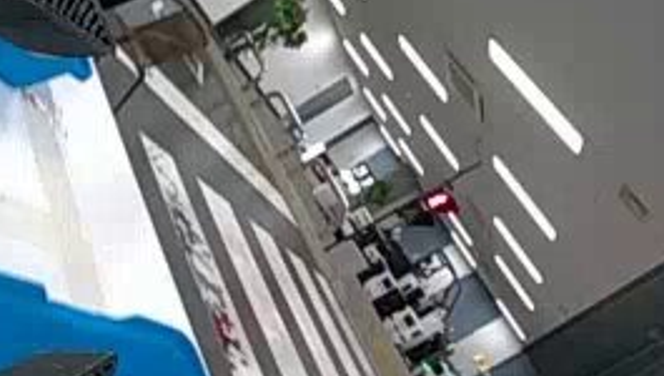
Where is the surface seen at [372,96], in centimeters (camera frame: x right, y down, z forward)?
(52.5, -121.5, 729.8)

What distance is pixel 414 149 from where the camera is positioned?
738.8 cm

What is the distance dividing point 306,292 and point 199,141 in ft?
5.907

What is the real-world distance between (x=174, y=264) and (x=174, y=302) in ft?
7.167

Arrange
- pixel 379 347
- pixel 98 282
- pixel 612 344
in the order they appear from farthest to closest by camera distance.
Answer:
pixel 379 347
pixel 612 344
pixel 98 282

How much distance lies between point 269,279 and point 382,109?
12.055 ft

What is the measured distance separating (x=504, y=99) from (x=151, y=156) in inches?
134.63

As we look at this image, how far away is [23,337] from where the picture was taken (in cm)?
31.1

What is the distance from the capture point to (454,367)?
8637mm

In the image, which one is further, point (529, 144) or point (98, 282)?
point (529, 144)

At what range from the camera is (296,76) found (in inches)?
284.58

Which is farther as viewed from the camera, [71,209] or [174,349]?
[71,209]

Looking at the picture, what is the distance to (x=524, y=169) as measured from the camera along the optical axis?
584.4cm

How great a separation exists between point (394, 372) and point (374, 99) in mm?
3573

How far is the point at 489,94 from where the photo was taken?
5534 millimetres

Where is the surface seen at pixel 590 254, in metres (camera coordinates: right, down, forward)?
(2.594, 0.671, 5.543)

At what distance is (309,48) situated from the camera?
7.176 metres

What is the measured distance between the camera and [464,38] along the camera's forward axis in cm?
531.9

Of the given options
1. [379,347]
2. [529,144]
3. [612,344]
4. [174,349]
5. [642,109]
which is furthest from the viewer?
[379,347]

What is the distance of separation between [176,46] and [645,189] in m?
3.279

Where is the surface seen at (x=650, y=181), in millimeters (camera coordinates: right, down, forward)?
(2158, -42, 3758)

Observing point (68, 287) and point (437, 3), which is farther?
point (437, 3)

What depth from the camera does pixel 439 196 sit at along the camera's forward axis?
739.8 cm
